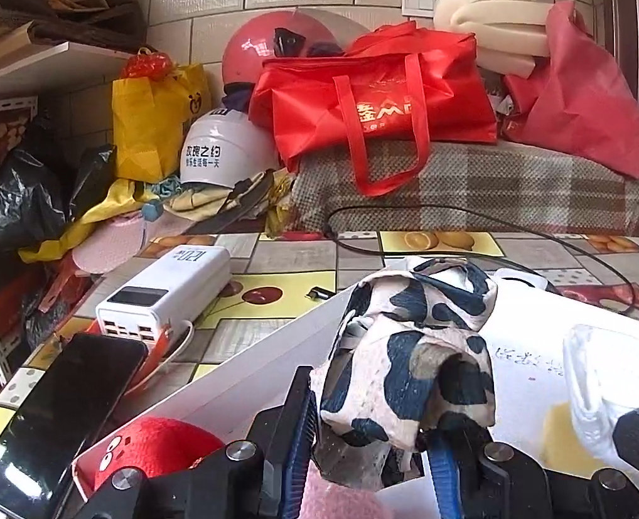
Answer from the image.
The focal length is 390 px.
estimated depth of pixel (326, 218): 65 cm.
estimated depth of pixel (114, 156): 71 cm.
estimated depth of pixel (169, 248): 49 cm.
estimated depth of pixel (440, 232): 51 cm.
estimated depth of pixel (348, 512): 11 cm.
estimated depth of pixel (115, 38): 67 cm.
